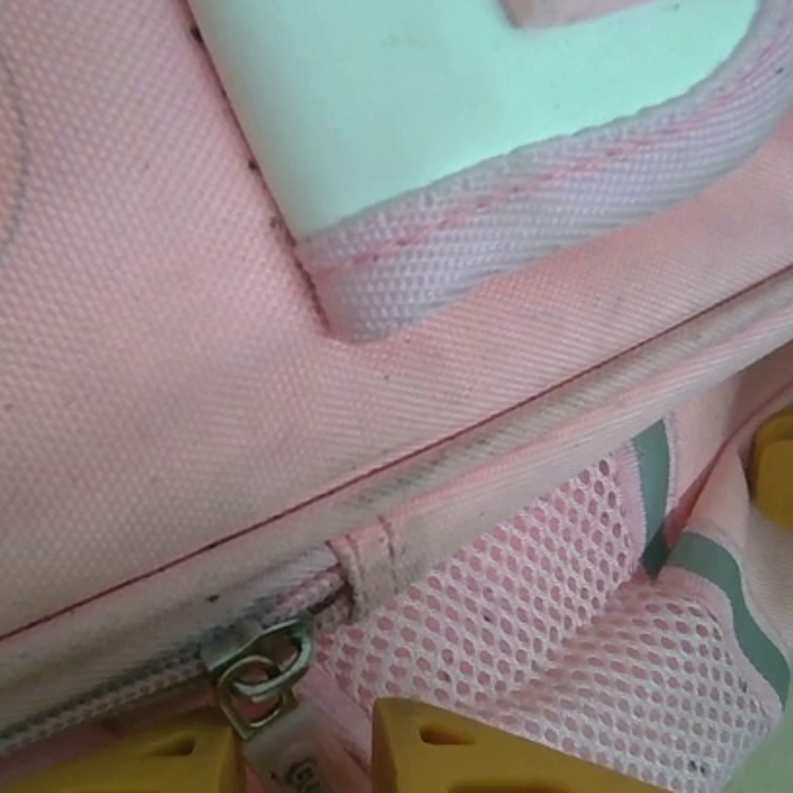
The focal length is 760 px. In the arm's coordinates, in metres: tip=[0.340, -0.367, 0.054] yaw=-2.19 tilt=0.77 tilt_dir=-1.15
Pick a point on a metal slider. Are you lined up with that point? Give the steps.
Metal slider: pixel (260, 667)
Going straight down, the gripper lands at: (313, 745)
Gap right in the picture ≈ -0.012 m
Gap up in the picture ≈ 0.011 m
Picture right, in the arm's axes = (cos(yaw), sin(yaw)) = (cos(-2.19), sin(-2.19)) = (-0.580, -0.814)
Picture up, in the arm's axes = (-sin(yaw), cos(yaw)) = (0.814, -0.580)
Move = gap right × picture right + gap up × picture up = -0.012 × (-0.580, -0.814) + 0.011 × (0.814, -0.580) = (0.016, 0.003) m
New position = tip + move = (0.340, -0.367) + (0.016, 0.003) = (0.356, -0.364) m
Length of the move = √(0.016² + 0.003²) = 0.016 m
Lined up (within 0.02 m)? 0.016 < 0.02, so yes
